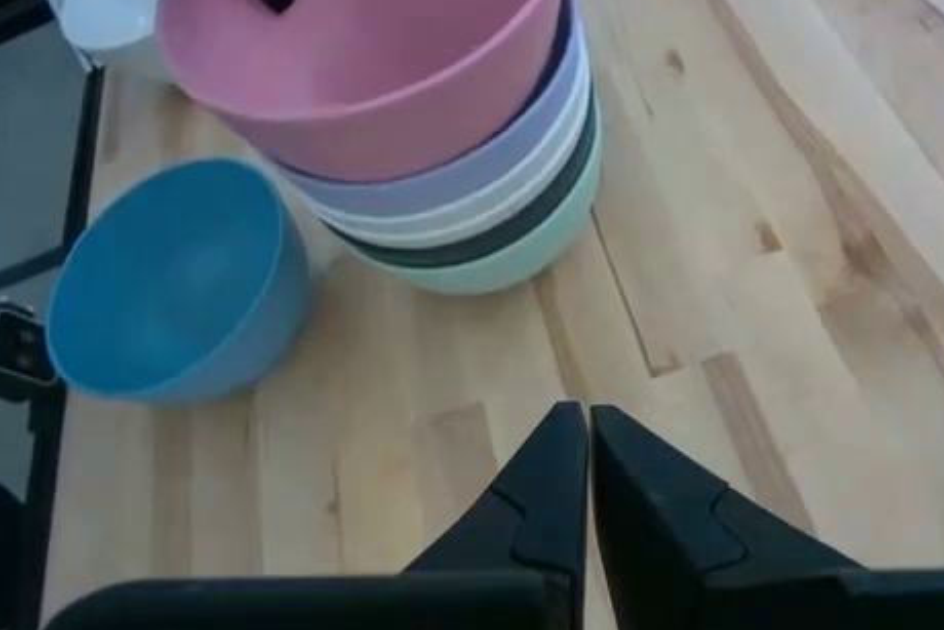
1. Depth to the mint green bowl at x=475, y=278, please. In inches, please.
Around 12.5 inches
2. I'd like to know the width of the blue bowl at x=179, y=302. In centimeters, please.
Around 14.4 centimeters
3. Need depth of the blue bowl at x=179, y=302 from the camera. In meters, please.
Around 0.418 meters
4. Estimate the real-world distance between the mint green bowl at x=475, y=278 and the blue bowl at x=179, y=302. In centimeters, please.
Around 22.0 centimeters
